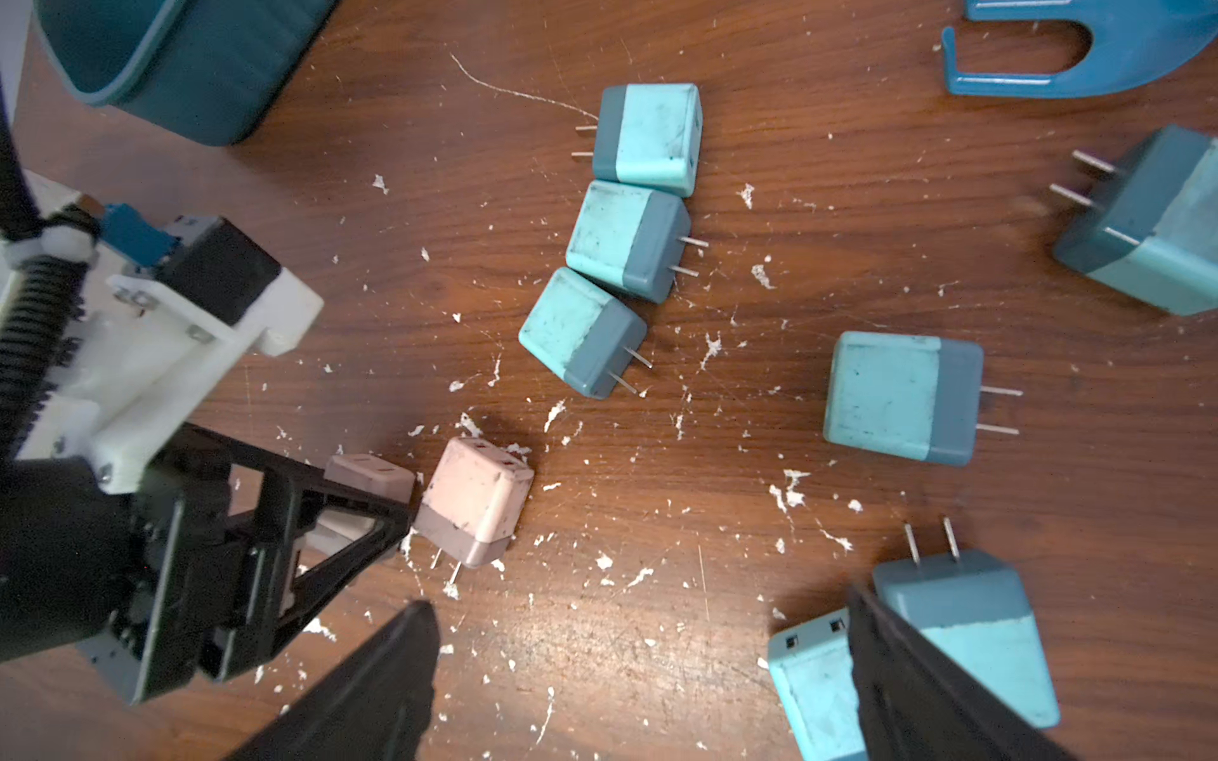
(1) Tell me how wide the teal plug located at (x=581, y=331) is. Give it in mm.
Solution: 50 mm, roughly.
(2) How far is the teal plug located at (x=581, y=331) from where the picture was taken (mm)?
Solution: It's 191 mm away.
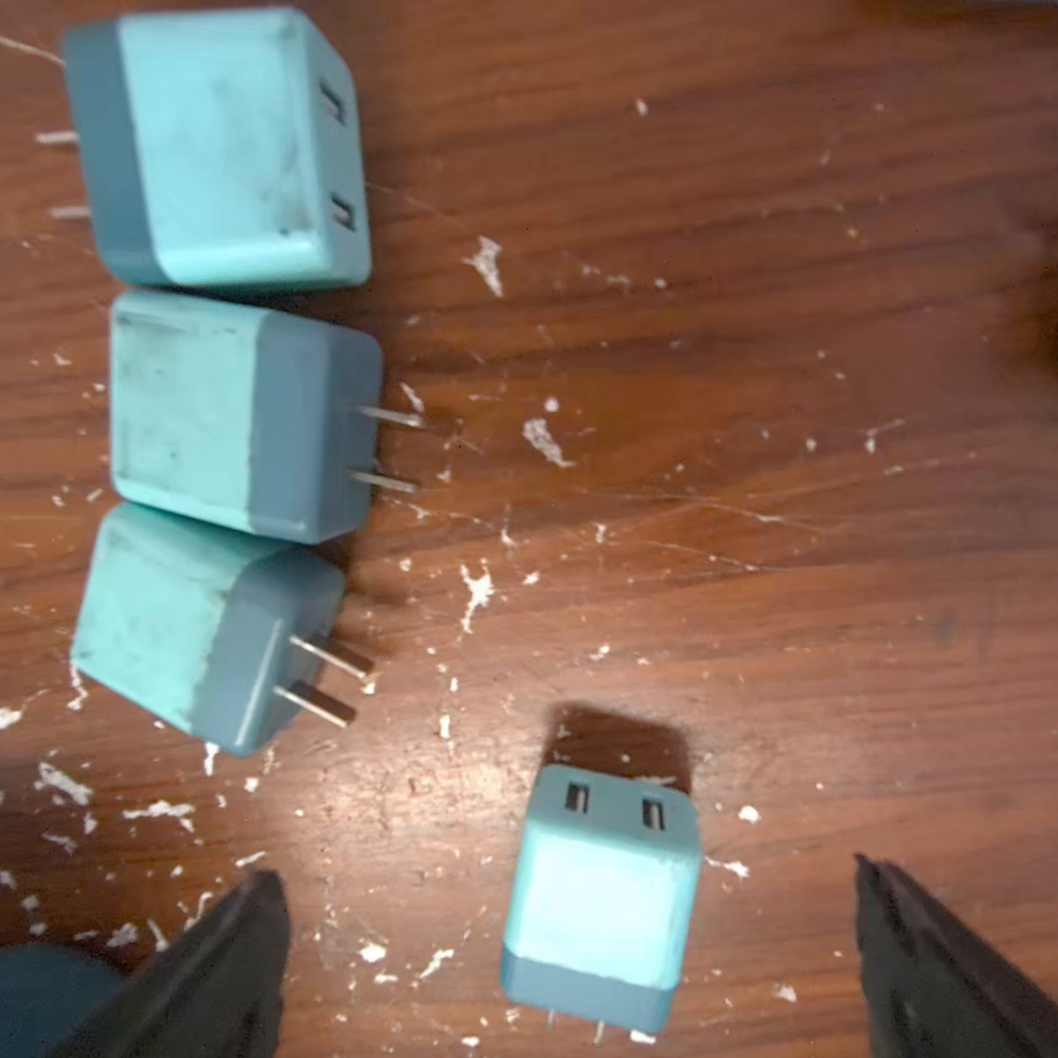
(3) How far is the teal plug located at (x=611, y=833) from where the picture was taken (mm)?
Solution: It's 136 mm away.
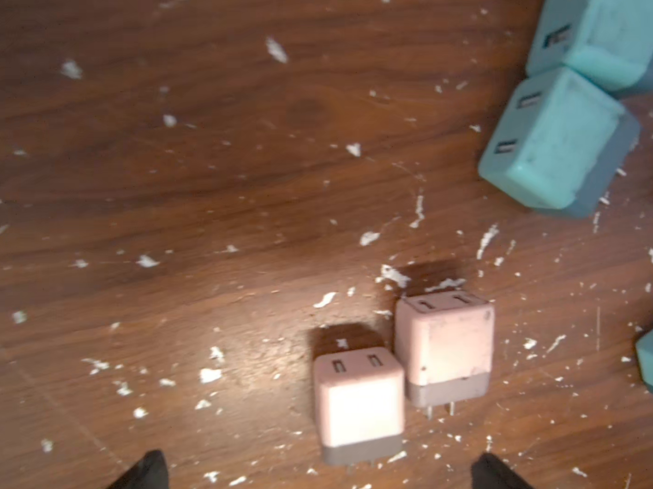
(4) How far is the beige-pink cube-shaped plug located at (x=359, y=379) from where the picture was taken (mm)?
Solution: It's 141 mm away.
